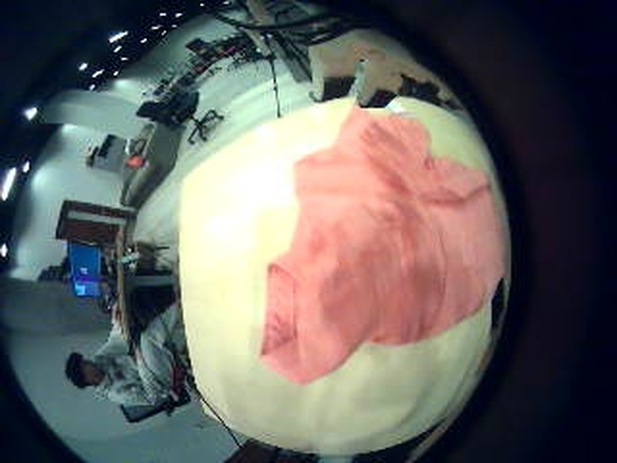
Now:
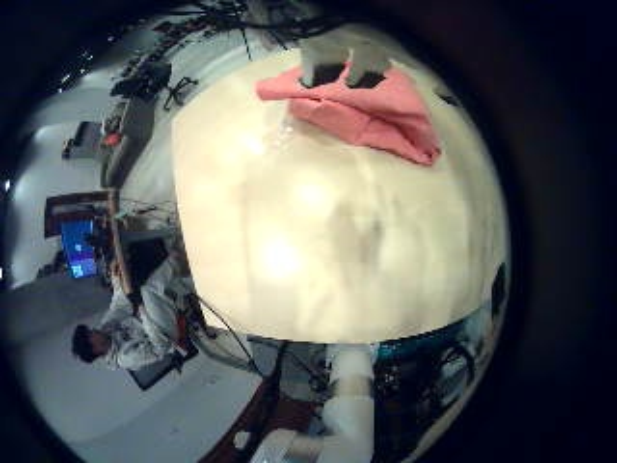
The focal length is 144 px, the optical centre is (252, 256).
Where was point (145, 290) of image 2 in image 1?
[144, 337]
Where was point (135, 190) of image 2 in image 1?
[152, 217]
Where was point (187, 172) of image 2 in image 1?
[193, 270]
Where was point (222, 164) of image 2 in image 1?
[236, 288]
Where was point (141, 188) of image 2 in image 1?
[158, 217]
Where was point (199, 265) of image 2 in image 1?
[201, 371]
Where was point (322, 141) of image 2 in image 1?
hidden
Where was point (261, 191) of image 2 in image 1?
hidden
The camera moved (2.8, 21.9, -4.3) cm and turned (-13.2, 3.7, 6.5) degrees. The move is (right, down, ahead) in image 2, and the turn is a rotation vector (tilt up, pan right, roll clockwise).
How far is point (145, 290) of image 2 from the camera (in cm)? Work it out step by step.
Same point in image 1: (144, 337)
Lens distortion: too large to triangulate
Depth ≈ 87.5 cm
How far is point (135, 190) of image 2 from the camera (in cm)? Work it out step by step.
Same point in image 1: (152, 217)
Lens distortion: too large to triangulate
Depth ≈ 211.6 cm
